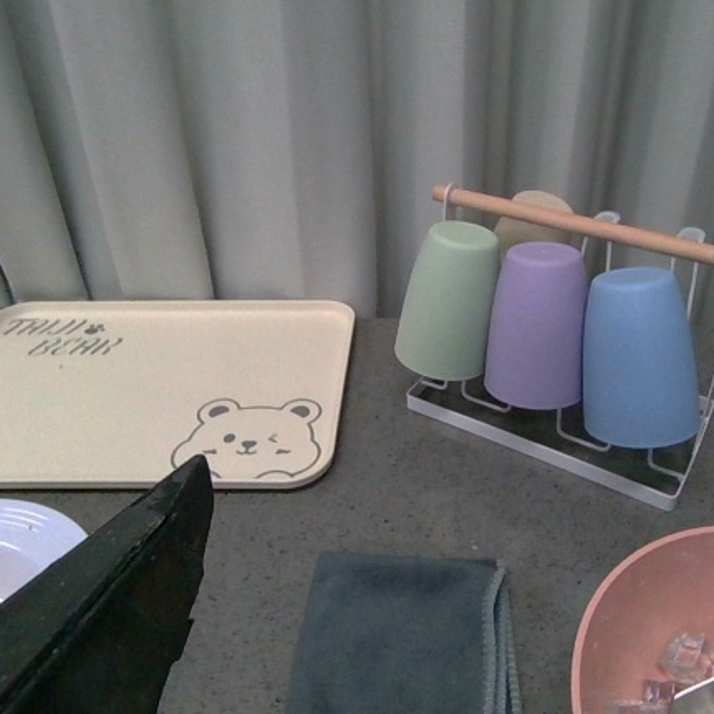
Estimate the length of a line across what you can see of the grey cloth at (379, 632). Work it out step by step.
True size: about 12.0 cm
Edge pixels: (300, 632), (511, 632)
Size in the image = 511 - 300 = 211 px
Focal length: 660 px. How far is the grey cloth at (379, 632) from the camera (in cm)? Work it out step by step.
Distance from the camera = focal length * true size / size in the image = 660 * 12.0 / 211 = 37.5 cm
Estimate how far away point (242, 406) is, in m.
0.570
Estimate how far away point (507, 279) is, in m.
0.467
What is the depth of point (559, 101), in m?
0.616
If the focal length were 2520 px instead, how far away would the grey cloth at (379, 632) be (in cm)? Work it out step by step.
Distance from the camera = focal length * true size / size in the image = 2520 * 12.0 / 211 = 143.3 cm
